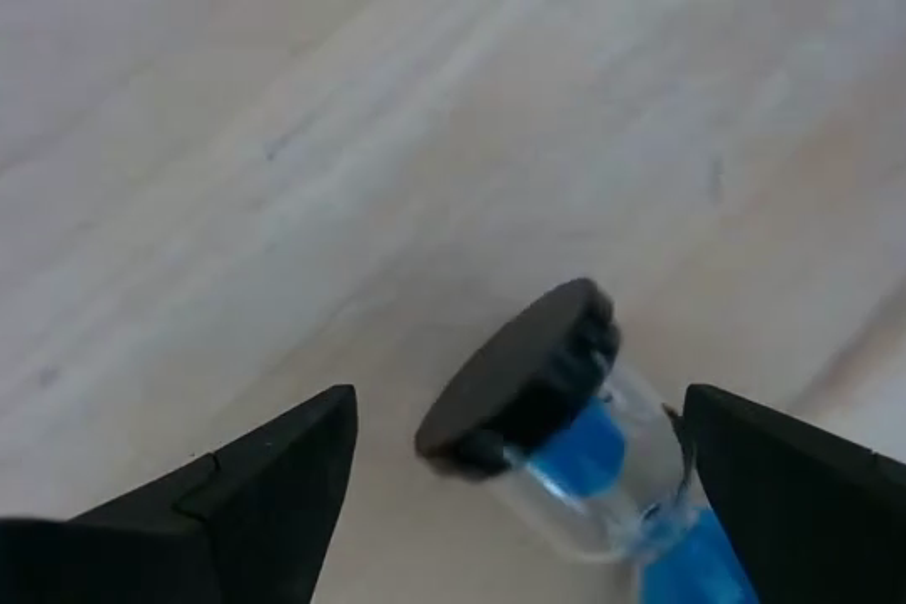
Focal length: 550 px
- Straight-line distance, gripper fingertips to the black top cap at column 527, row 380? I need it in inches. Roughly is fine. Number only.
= 1
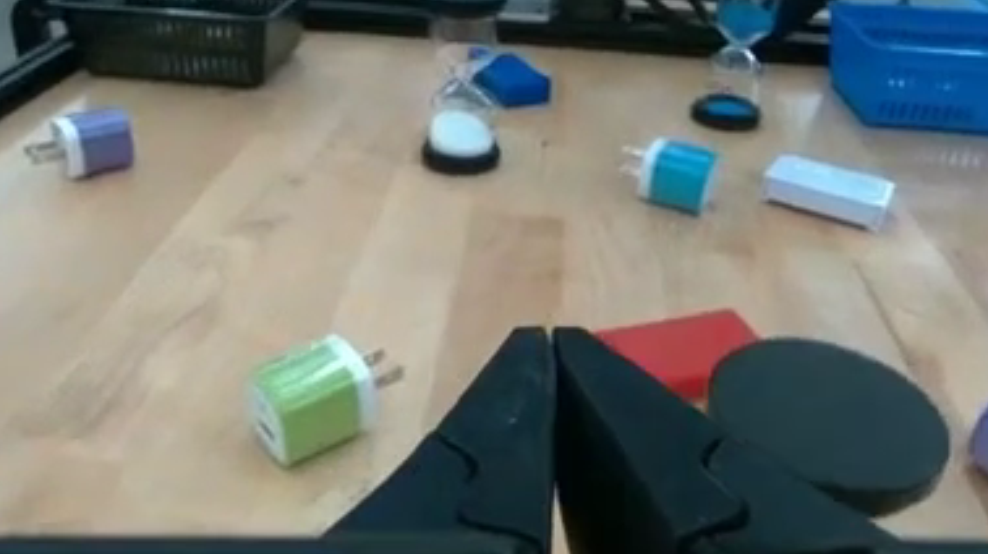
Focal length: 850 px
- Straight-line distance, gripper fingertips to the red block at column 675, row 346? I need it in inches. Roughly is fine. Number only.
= 9
